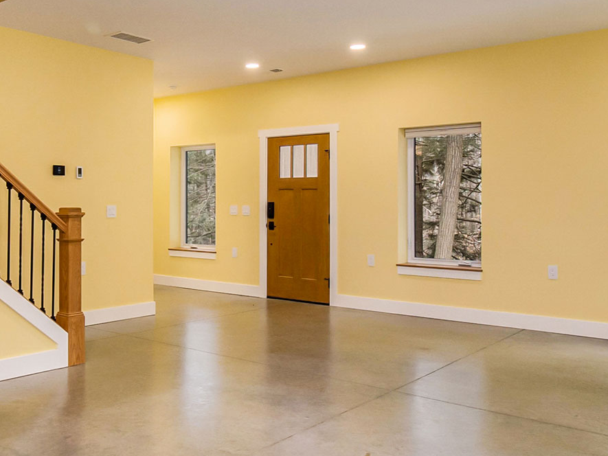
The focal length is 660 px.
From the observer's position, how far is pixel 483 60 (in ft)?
22.8

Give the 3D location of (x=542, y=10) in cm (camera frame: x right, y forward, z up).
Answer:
(182, 567, 172)

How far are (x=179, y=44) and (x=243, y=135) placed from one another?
2.33 metres

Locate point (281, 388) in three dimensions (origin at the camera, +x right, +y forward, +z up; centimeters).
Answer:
(-17, 436, -104)

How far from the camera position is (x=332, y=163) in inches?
307

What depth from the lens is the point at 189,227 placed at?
9.15 meters

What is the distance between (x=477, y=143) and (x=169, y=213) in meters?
4.12

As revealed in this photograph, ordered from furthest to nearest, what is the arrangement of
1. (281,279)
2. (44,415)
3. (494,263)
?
(281,279)
(494,263)
(44,415)

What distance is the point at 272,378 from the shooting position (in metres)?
4.59

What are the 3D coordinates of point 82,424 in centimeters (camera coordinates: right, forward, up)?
(-120, 344, -107)

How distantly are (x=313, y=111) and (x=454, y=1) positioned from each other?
2.89m

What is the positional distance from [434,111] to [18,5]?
4261 mm

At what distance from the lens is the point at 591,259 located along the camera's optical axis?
21.2 feet

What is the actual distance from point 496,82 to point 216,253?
390 centimetres

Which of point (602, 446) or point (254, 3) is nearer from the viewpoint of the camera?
point (602, 446)

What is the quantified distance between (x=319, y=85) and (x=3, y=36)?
3.74 metres

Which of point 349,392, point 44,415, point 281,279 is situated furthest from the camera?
point 281,279

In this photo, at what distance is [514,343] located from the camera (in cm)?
609

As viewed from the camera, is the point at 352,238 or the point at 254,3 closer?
the point at 254,3

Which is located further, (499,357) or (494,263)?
(494,263)

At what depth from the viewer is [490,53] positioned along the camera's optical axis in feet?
22.7

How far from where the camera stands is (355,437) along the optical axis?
3.53 meters

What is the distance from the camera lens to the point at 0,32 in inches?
210
